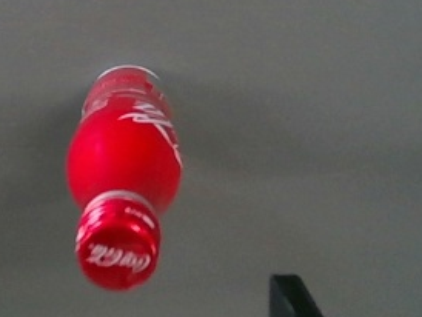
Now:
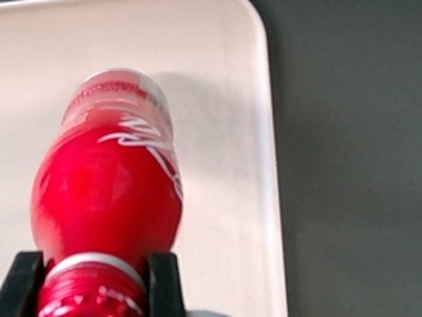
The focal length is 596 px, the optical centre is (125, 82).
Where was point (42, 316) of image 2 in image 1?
moved
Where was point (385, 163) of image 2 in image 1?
out of view
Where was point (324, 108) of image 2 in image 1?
out of view
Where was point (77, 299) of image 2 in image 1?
moved
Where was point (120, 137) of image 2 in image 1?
moved
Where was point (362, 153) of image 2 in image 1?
out of view
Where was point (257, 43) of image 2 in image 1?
out of view
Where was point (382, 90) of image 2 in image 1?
out of view
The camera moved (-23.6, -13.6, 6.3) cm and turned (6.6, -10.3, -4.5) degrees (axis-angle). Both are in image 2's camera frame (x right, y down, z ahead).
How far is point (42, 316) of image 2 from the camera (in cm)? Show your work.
Same point in image 1: it moved, so can't triangulate
Estimated depth ≈ 11.8 cm
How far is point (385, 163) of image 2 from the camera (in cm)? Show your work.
Same point in image 1: out of view, so can't triangulate
Estimated depth ≈ 30.5 cm
